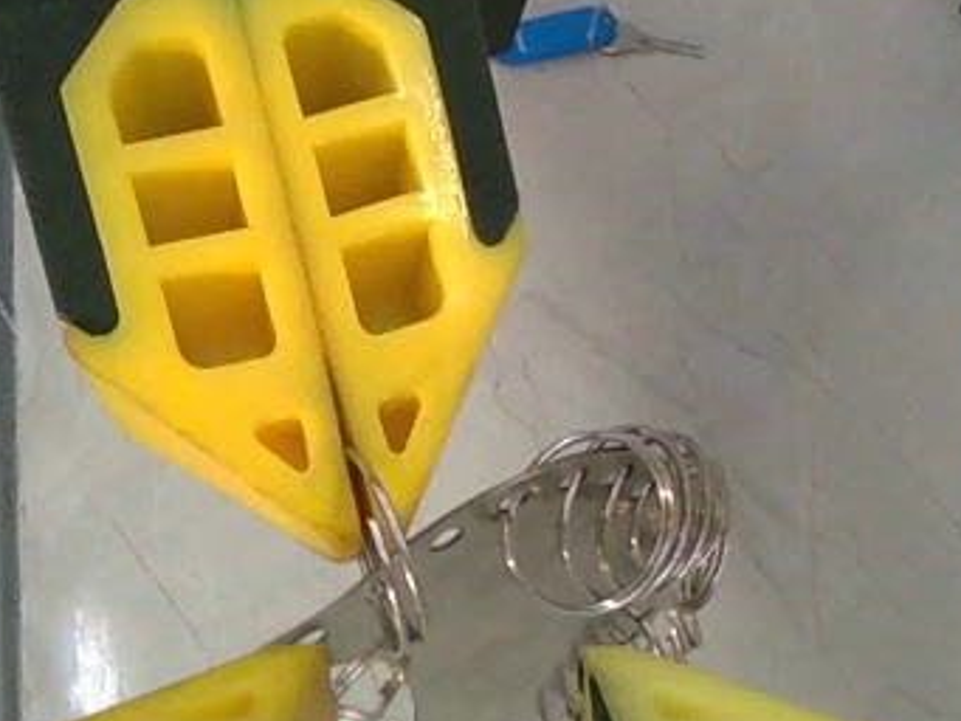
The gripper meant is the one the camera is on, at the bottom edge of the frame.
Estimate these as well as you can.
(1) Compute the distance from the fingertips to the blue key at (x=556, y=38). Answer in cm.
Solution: Looks like 34.7 cm.
